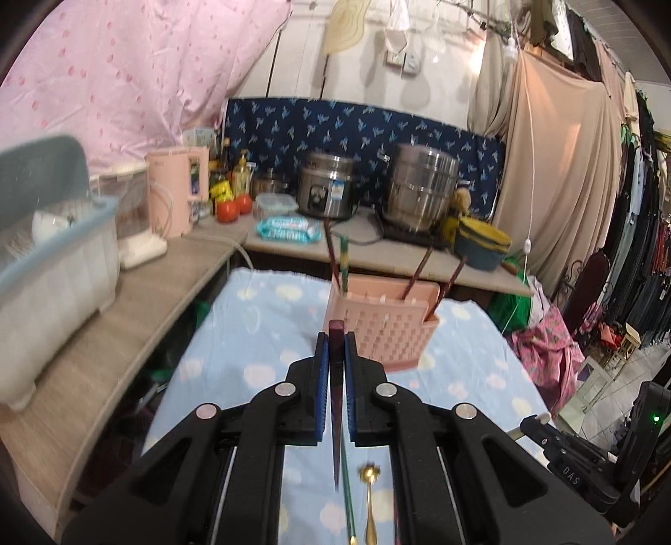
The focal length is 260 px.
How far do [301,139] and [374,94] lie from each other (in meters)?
0.457

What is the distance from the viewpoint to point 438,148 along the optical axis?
110.7 cm

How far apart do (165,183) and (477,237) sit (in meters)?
1.002

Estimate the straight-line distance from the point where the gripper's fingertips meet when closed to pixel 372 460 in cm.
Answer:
25.6

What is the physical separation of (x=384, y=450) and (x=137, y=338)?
0.397 metres

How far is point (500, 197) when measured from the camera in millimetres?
1077

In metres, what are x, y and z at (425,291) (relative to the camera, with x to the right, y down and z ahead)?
(0.154, 0.034, 0.430)

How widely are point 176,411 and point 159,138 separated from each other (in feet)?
2.818

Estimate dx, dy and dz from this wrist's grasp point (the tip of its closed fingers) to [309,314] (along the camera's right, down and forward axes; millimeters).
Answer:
(-55, 51, 389)

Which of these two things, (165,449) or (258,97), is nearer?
(165,449)

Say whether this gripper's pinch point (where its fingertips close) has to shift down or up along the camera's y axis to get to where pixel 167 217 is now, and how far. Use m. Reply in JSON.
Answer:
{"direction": "up", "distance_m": 0.180}

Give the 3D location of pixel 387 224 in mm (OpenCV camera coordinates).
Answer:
(197, -182, 974)

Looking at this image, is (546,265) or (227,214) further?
(546,265)

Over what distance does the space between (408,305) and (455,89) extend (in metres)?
1.373

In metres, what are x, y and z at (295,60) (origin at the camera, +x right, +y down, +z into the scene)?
(-0.213, -1.103, 1.002)

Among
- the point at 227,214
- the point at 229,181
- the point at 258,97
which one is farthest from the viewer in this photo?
the point at 258,97

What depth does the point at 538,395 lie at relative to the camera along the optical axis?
38.2cm

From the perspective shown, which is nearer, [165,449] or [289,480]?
[165,449]

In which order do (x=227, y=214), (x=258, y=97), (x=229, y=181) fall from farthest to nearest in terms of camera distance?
(x=258, y=97) > (x=229, y=181) > (x=227, y=214)

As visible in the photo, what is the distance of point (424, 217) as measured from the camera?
0.916 m

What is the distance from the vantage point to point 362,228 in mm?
1017

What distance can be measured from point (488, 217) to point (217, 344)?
1284 millimetres

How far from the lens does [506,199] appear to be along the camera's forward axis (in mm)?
1070

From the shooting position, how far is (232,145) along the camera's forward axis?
1.145 metres

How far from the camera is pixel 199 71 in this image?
27.34 inches

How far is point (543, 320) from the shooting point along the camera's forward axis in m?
0.893

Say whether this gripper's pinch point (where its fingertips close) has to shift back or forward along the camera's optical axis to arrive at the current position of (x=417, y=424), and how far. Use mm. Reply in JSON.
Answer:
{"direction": "back", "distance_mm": 69}
